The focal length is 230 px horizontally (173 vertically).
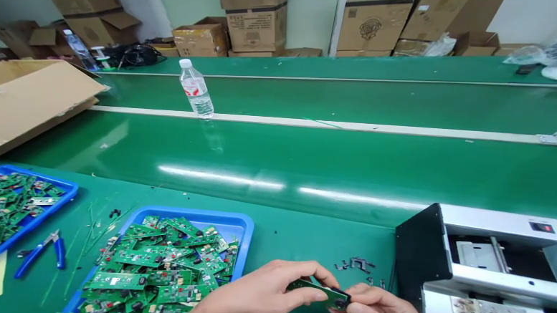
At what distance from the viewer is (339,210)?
1.606 feet

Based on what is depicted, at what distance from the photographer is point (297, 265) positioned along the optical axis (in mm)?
257

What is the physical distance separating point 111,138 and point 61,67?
379mm

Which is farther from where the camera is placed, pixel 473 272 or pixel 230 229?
pixel 230 229

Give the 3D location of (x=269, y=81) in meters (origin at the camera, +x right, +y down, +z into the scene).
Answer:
(-0.045, -0.396, 1.001)

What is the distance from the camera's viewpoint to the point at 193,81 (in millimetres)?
741

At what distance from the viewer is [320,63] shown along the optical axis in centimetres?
126.6

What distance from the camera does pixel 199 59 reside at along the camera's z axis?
1372 mm

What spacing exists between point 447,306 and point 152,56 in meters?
1.75

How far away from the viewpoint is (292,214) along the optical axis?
462 mm

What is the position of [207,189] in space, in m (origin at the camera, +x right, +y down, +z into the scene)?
(-0.177, 0.109, 0.532)

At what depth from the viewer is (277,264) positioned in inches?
10.08

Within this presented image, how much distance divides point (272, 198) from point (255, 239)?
13.6 centimetres

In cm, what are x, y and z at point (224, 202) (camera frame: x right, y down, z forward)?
(-12.4, 14.0, 48.4)

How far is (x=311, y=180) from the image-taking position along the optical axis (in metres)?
0.68

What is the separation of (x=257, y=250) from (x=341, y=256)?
6.04 inches

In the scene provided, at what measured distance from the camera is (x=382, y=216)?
470 millimetres

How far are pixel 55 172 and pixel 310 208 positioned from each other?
0.72 m

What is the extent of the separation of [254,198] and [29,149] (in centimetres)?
93.1
